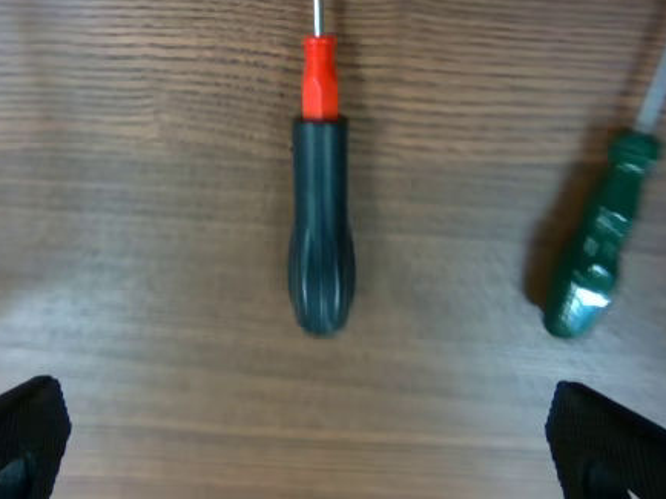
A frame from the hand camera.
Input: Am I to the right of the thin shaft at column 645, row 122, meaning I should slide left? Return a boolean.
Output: False
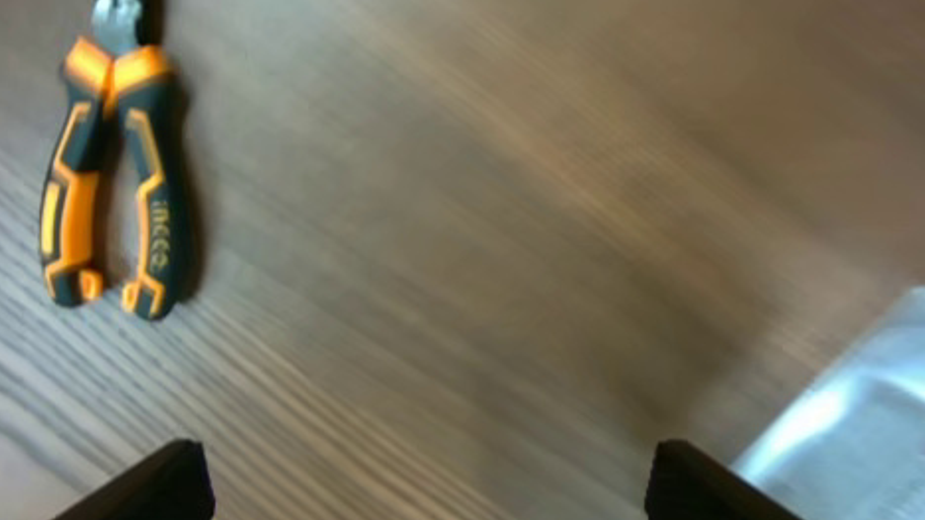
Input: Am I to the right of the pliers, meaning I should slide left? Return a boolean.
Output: True
